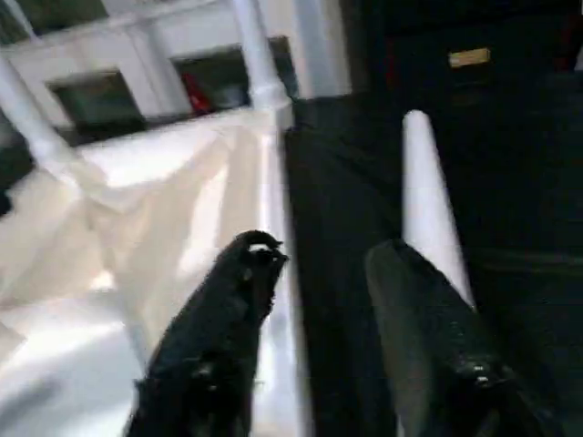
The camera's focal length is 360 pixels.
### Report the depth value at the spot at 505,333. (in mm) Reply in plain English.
Close to 211 mm.

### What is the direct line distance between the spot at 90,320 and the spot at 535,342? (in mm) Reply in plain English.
Approximately 305 mm.

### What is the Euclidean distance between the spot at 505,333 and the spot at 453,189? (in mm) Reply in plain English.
About 161 mm.

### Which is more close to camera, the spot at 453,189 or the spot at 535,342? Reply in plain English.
The spot at 535,342 is the nearer one.

